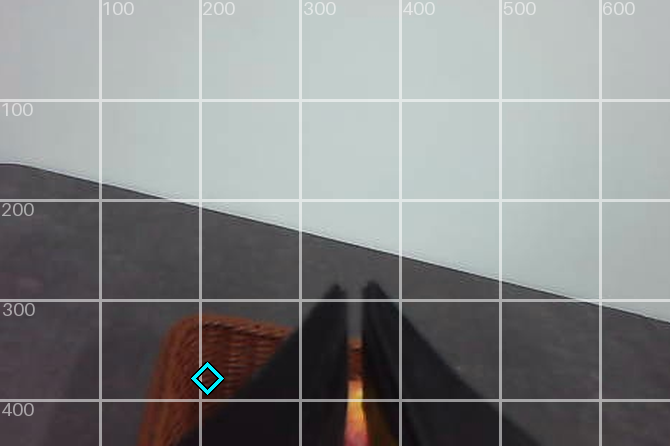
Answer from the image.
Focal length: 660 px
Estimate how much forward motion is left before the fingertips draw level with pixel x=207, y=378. Roughly 29.0 centimetres ahead of the tips.
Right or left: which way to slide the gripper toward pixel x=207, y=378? Left, I think.
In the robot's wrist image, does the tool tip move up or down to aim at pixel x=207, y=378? Shift down, then it points at pixel x=207, y=378.
